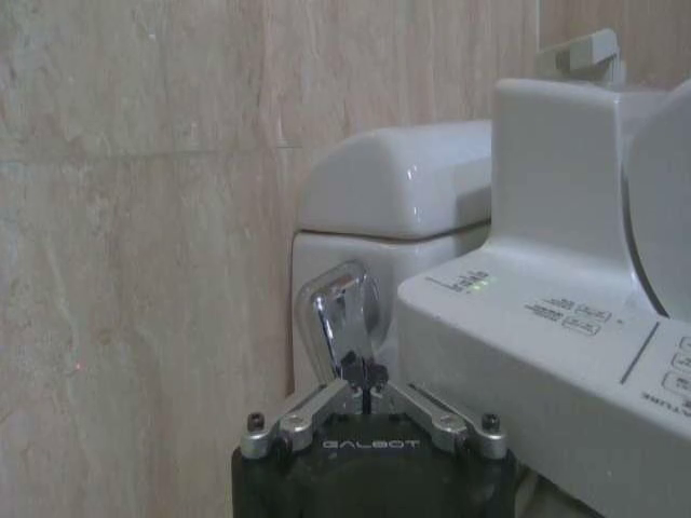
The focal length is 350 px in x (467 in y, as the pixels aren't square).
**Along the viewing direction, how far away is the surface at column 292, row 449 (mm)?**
122

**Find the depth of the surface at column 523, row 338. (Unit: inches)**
5.8

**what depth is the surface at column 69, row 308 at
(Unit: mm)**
267

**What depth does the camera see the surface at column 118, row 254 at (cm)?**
27.7

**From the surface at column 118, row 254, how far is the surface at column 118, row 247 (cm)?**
0.4

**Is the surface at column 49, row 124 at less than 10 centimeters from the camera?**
no

